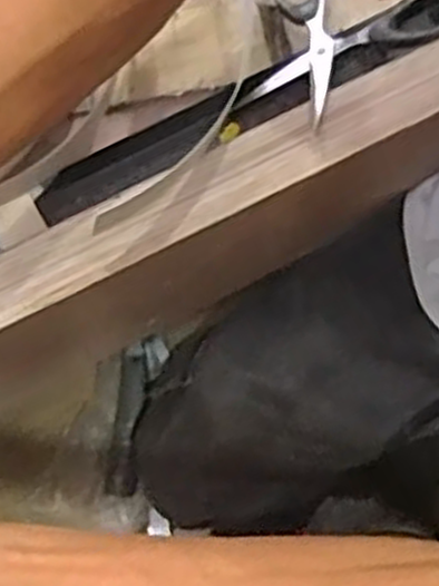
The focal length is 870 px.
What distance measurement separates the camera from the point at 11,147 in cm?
36.8

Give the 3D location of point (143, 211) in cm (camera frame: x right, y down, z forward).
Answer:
(-3.8, -4.1, 42.7)

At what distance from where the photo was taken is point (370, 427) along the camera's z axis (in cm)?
55.3

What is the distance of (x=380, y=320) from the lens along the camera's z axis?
58.1 cm

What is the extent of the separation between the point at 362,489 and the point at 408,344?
11.9 cm

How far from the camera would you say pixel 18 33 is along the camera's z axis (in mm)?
343

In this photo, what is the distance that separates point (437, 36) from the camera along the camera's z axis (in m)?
0.446

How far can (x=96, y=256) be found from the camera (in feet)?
1.385

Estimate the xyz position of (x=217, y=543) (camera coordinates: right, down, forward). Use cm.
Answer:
(-0.1, 9.6, 34.5)

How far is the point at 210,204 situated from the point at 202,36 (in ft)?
0.375

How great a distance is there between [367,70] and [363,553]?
244 mm

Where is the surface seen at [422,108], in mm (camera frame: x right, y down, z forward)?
(103, -94, 440)

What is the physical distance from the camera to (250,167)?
0.432m

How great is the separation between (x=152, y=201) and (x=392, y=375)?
0.218m

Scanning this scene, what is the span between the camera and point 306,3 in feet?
1.539

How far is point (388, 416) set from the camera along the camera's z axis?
0.550 m
